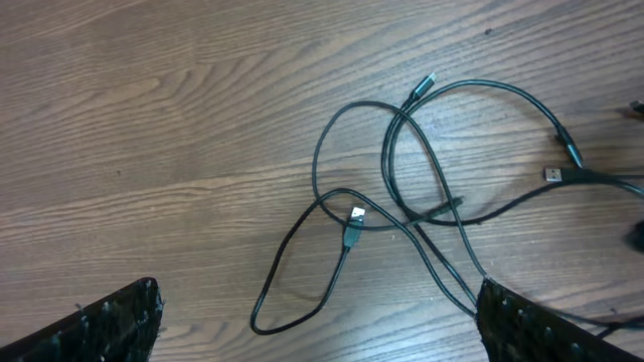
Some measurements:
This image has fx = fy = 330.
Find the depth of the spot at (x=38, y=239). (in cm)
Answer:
39.9cm.
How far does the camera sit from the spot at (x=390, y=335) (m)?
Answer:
0.338m.
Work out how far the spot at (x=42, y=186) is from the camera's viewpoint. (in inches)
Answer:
15.6in.
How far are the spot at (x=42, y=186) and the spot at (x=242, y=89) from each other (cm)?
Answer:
27.9cm.
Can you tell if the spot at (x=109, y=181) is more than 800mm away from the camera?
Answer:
No.
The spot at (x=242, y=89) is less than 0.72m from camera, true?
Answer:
Yes.
